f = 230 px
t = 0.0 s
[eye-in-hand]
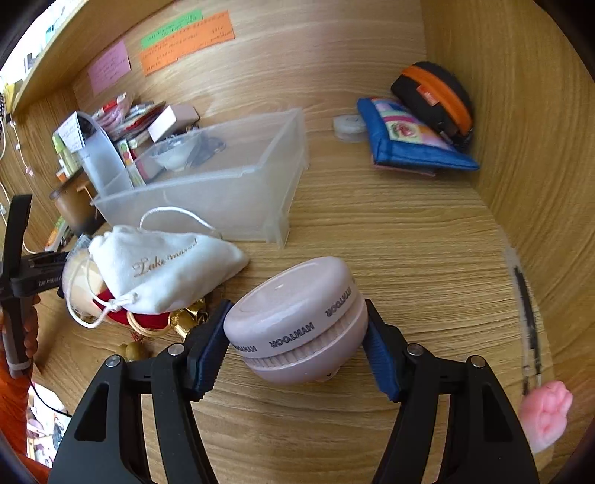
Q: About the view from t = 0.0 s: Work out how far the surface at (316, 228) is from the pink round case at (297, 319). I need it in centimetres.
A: approximately 14.4 cm
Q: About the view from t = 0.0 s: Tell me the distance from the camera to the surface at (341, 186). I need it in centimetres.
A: approximately 24.9 cm
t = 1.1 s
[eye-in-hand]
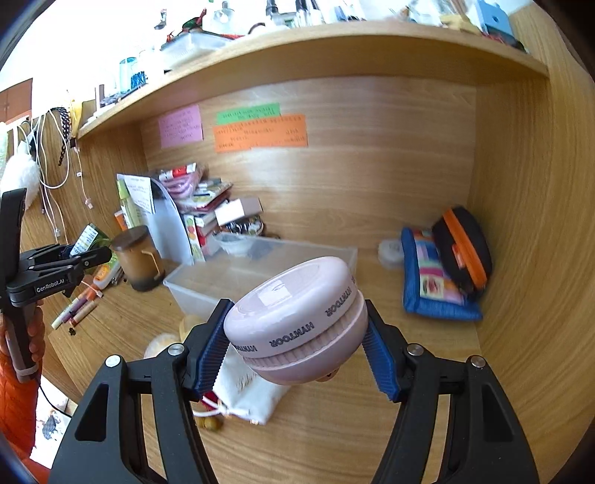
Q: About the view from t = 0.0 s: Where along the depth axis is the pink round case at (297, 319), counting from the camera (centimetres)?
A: approximately 7.2 cm
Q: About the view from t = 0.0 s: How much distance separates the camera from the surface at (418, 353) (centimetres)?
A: approximately 6.9 cm
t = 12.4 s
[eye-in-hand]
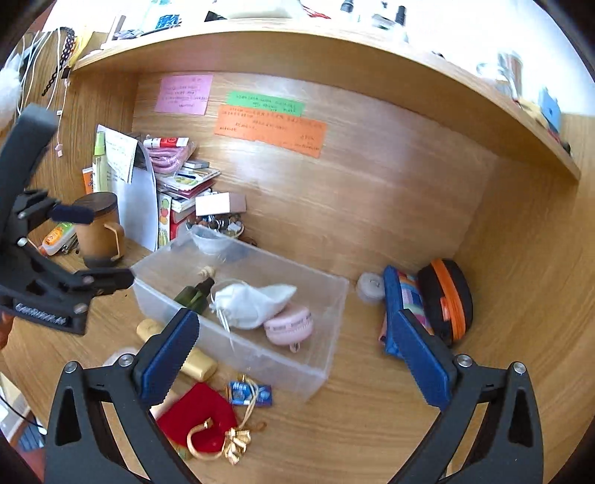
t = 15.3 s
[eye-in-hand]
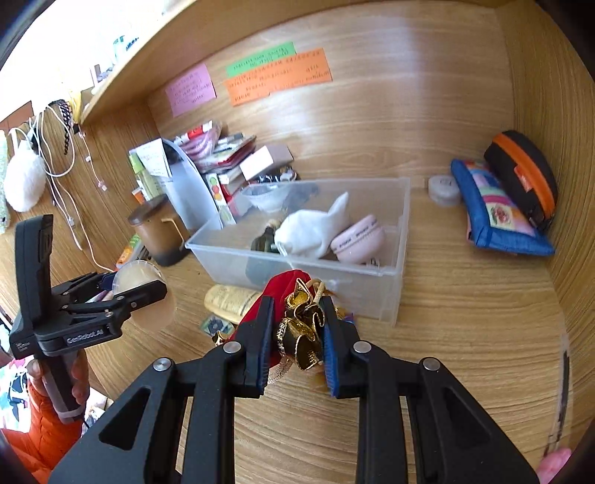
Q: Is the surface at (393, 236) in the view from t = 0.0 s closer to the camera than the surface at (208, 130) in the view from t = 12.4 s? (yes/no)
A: yes
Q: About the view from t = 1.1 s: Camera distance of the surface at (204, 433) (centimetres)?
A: approximately 18.2 cm
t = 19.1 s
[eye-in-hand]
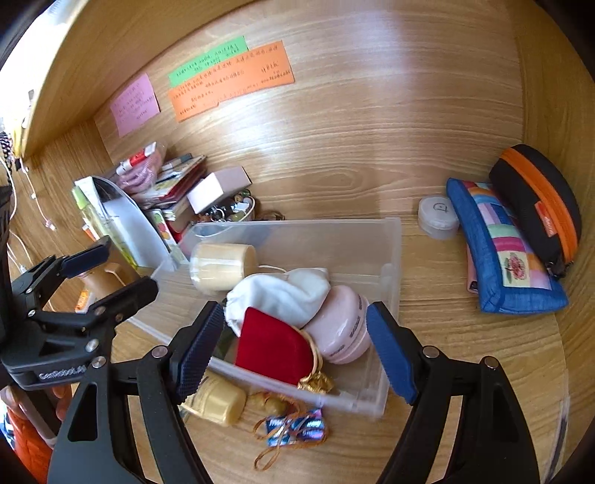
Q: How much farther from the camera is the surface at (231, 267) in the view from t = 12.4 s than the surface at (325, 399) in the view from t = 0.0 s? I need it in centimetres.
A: 26.6 cm
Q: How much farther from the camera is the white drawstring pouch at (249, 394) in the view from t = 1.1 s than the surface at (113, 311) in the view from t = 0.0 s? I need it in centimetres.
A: 6.3 cm
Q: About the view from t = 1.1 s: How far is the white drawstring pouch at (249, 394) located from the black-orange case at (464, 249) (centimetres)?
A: approximately 31.2 cm
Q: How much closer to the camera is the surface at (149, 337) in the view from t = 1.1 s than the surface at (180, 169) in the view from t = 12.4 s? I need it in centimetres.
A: 6.6 cm
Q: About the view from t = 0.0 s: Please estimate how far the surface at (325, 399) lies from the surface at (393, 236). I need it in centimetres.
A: approximately 13.9 cm
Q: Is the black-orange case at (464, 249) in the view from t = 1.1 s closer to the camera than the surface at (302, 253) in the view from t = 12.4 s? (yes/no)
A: yes
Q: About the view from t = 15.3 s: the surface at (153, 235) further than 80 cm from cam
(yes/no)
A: no
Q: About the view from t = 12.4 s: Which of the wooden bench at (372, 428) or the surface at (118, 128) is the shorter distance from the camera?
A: the wooden bench at (372, 428)
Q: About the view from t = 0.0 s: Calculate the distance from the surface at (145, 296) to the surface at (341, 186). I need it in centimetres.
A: approximately 21.8 cm
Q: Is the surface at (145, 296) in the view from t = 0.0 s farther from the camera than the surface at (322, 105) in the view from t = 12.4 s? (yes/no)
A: no
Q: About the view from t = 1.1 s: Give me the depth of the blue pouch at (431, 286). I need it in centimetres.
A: approximately 27.4 cm
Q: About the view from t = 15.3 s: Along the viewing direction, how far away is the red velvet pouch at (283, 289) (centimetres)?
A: approximately 12.9 cm
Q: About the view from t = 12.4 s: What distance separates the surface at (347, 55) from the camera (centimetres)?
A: approximately 19.1 cm
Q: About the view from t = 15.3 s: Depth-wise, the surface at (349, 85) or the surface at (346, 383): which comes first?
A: the surface at (346, 383)
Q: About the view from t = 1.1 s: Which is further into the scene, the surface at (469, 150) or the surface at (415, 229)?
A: the surface at (415, 229)
